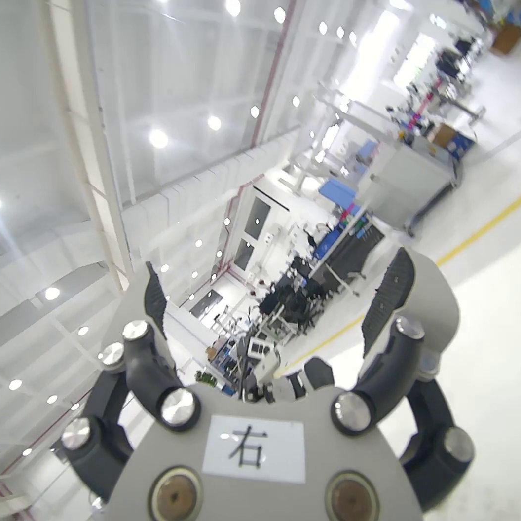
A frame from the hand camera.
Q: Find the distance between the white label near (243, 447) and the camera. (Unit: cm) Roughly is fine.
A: The z-distance from the camera to the white label near (243, 447) is 6 centimetres.
